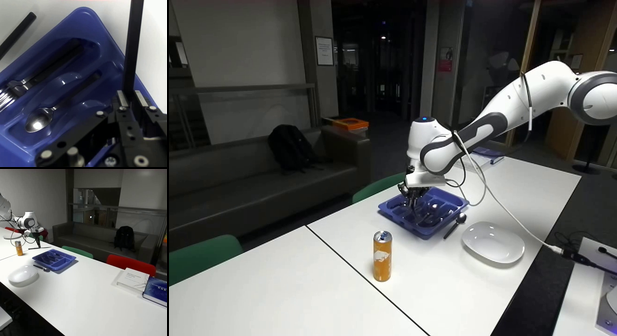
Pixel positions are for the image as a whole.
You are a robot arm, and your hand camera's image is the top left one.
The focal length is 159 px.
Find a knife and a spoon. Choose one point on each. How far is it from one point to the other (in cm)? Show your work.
Knife: pixel (133, 46), depth ~ 15.0 cm
Spoon: pixel (41, 119), depth ~ 30.4 cm
Offset across the image ~ 17.5 cm
Depth offset = 30.4 - 15.0 = 15.4 cm
Straight-line distance = sqrt(offset across the image**2 + depth offset**2) = sqrt(17.5**2 + 15.4**2) = 23.3 cm
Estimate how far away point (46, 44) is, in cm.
21.5
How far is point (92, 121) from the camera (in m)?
0.11
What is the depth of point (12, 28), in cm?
24.8
